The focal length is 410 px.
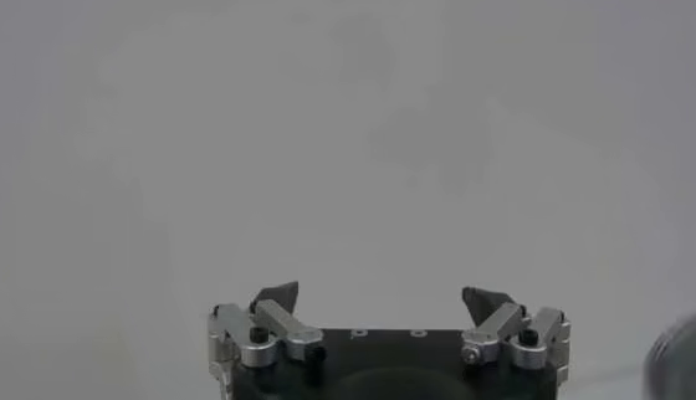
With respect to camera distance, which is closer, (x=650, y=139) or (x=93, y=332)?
(x=93, y=332)

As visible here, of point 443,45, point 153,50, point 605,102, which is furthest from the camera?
point 605,102

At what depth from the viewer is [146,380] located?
1.437ft

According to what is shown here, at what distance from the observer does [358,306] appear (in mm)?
449

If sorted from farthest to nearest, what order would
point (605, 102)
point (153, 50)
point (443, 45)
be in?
1. point (605, 102)
2. point (443, 45)
3. point (153, 50)

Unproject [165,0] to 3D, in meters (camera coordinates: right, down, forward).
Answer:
(-0.170, -0.186, 0.381)

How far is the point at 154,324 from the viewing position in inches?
16.91

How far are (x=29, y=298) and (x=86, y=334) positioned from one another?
0.063 metres

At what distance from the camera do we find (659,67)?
471 mm

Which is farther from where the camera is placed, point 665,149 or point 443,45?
point 665,149

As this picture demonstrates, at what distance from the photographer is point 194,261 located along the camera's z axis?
422mm

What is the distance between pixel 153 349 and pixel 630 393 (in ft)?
1.907

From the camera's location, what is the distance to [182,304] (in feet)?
1.405

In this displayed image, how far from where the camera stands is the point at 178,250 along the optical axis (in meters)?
0.418

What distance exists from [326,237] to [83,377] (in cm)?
28.7

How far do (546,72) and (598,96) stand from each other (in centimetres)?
7.6

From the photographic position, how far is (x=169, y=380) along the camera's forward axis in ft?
1.448

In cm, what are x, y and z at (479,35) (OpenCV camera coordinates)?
(14.0, -17.6, 42.9)

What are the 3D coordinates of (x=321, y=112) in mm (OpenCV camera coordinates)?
(-27, -88, 413)

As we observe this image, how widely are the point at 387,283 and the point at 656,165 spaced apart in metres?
0.372

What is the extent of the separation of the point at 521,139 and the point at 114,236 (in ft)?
1.440

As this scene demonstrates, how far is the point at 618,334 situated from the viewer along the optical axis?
51.2 centimetres

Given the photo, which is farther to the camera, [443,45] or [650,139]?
[650,139]
